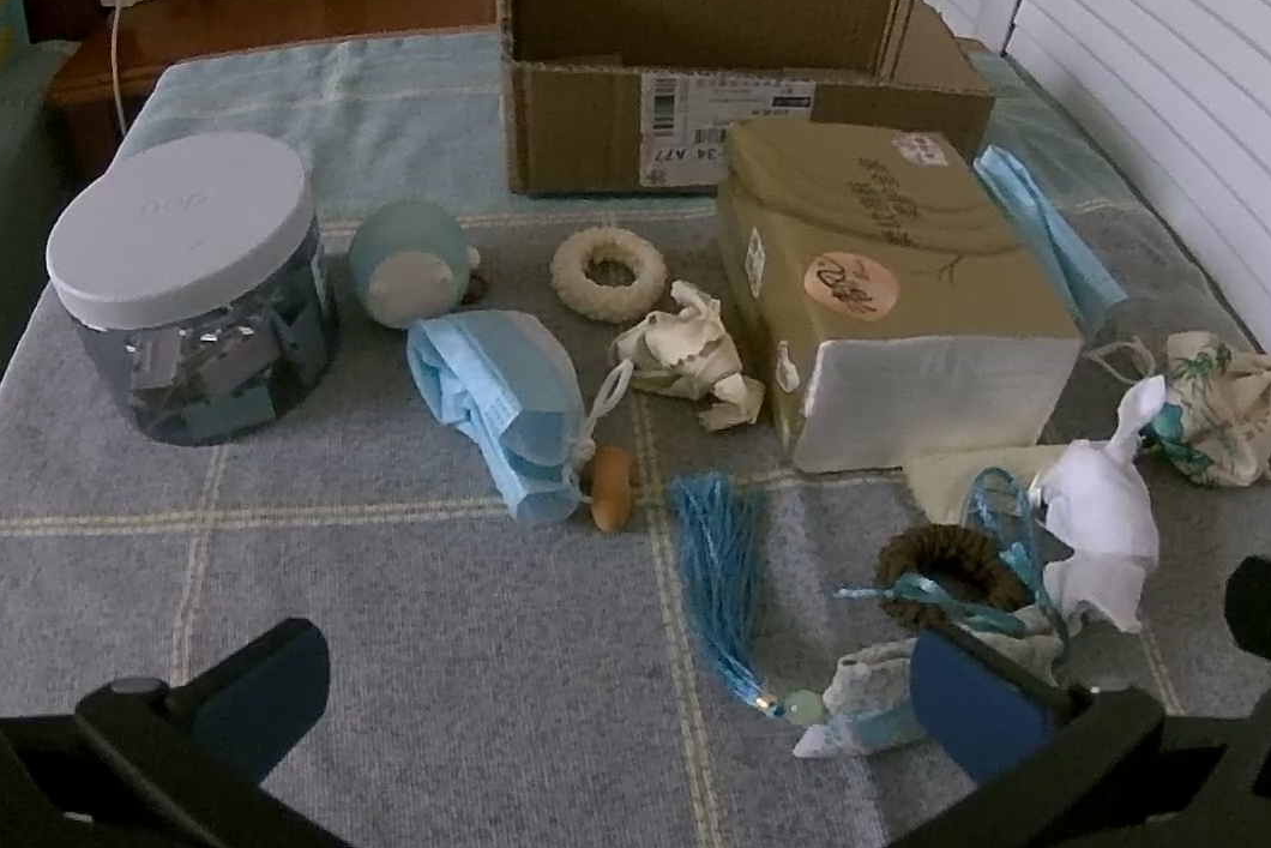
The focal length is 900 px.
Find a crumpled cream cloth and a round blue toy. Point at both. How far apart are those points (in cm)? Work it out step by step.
Crumpled cream cloth: at (693, 356), depth ≈ 29.6 cm
Round blue toy: at (404, 259), depth ≈ 30.7 cm
Offset across the image ≈ 10.7 cm
Depth offset = 30.7 - 29.6 = 1.1 cm
Straight-line distance = √(offset across the image² + depth offset²) = √(10.7² + 1.1²) = 10.8 cm
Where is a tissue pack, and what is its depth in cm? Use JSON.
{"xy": [885, 282], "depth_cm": 27.1}
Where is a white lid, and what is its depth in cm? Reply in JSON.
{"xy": [190, 295], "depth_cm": 25.1}
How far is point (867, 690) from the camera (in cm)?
20.7
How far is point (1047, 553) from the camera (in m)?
0.281
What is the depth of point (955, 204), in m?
0.307
